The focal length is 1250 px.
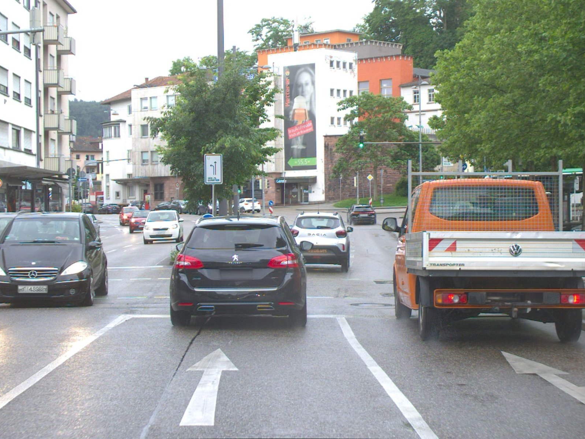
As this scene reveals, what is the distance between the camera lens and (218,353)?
1308 centimetres

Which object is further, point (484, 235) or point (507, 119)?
point (507, 119)

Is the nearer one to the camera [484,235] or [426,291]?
[484,235]

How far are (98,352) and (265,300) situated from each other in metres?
2.45

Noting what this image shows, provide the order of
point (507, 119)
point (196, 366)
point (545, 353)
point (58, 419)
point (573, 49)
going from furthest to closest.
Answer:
point (507, 119)
point (573, 49)
point (545, 353)
point (196, 366)
point (58, 419)

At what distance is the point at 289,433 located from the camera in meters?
8.39

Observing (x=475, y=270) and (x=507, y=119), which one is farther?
(x=507, y=119)

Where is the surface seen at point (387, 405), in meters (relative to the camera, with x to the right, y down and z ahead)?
(0.72, 1.42, 9.63)

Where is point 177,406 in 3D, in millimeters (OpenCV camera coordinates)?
(-867, 1403, 9458)

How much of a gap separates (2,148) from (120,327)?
5199cm

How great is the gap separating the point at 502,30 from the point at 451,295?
3529 centimetres

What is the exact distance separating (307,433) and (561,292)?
6.14 m

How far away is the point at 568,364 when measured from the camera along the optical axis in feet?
41.1

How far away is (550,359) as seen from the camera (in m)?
13.0

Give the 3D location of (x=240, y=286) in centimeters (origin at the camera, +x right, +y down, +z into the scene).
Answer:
(-63, 80, 1507)

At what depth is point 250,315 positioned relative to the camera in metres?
15.2

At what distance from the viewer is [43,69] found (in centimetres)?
7775

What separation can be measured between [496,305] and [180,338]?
3762mm

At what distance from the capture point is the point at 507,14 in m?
52.1

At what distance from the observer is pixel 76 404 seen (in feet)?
31.5

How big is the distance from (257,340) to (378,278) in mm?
14594

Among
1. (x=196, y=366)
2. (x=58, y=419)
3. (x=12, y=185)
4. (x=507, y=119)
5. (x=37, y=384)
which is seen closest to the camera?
(x=58, y=419)

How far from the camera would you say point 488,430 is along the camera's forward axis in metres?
8.58
